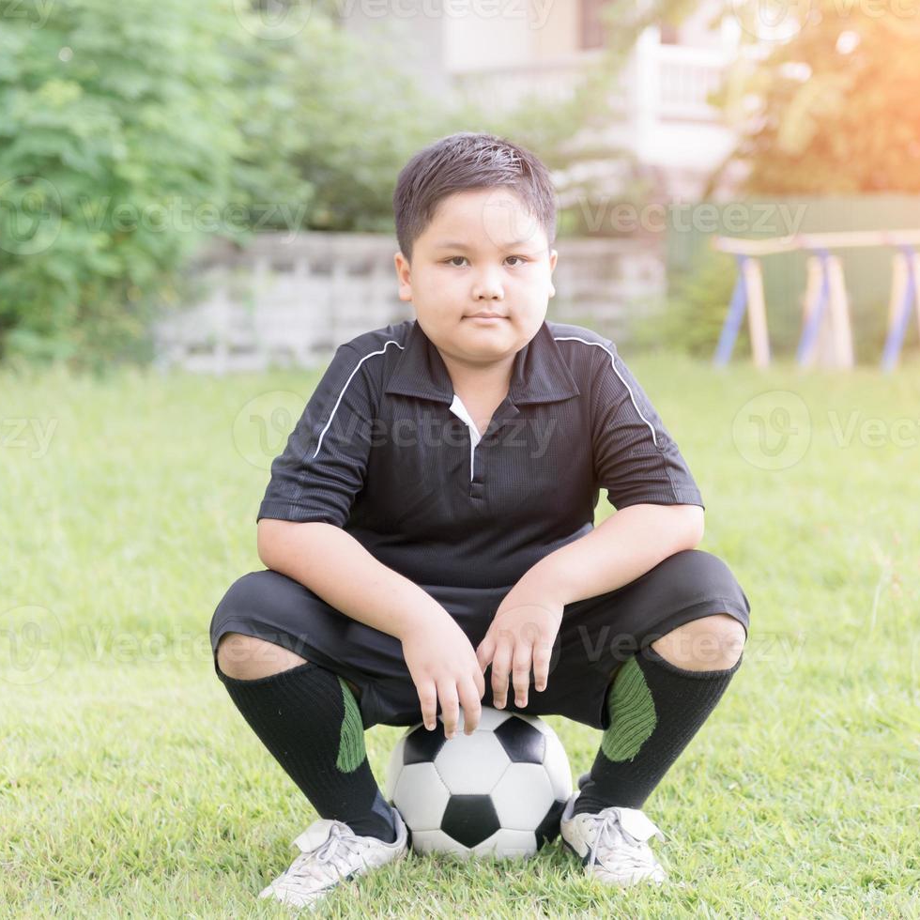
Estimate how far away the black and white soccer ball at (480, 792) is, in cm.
228.3
